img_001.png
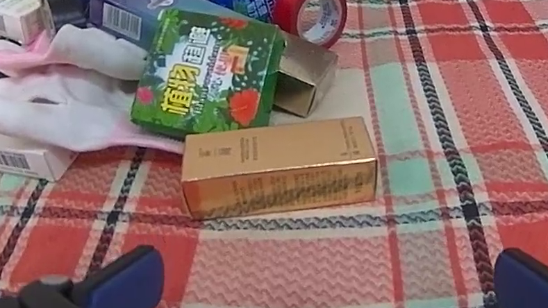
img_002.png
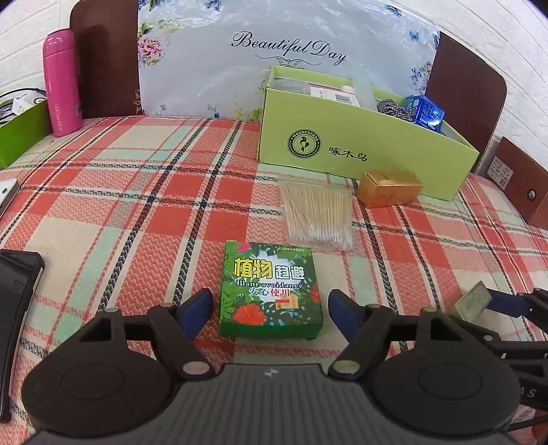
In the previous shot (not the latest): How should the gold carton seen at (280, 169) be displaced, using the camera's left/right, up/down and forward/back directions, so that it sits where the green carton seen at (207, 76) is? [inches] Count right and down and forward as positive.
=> -1.5, -1.6, 1.4
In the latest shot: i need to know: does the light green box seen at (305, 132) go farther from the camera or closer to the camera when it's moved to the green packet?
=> closer
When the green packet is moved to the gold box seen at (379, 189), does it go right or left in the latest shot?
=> right
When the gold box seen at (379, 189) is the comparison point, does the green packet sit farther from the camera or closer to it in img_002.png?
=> closer
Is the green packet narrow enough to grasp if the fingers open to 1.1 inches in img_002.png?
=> no
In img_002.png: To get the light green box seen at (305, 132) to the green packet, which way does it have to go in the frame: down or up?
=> down
